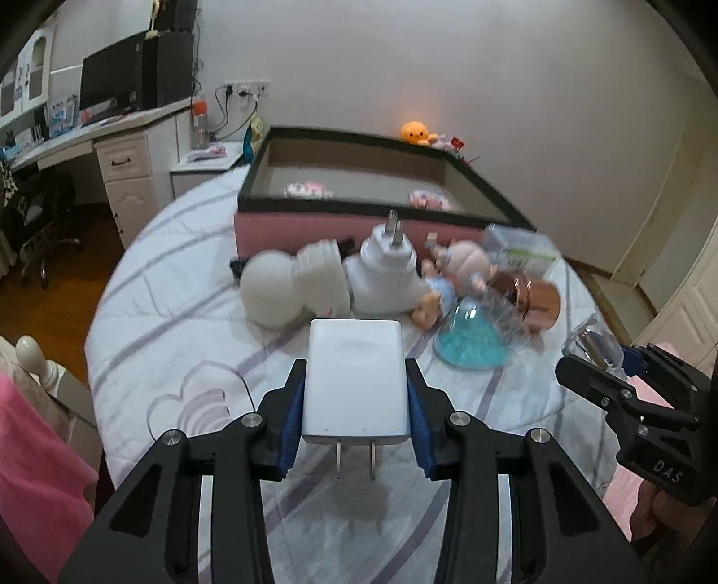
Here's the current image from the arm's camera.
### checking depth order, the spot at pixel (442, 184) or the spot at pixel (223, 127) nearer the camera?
Pretty sure it's the spot at pixel (442, 184).

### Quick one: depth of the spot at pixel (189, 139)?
The spot at pixel (189, 139) sits about 102.4 centimetres away.

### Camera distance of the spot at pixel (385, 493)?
10.9 centimetres.

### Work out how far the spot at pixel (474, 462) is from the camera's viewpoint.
Approximately 5.7 centimetres.

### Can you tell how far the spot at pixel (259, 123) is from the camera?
I'd say 109.4 centimetres.

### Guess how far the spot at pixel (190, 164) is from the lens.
Looks like 98.8 centimetres.

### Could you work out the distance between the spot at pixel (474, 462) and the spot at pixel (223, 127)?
Best guess: 160.1 centimetres.

